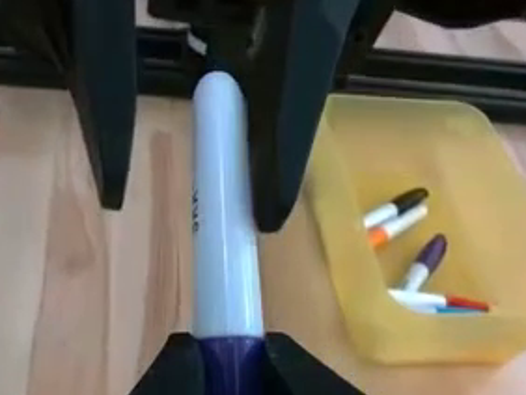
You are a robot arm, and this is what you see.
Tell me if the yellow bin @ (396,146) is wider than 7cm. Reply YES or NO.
YES
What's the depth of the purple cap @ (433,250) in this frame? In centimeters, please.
41.7
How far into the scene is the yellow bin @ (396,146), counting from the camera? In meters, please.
0.464
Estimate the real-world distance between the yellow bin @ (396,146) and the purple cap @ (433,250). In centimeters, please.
9.4
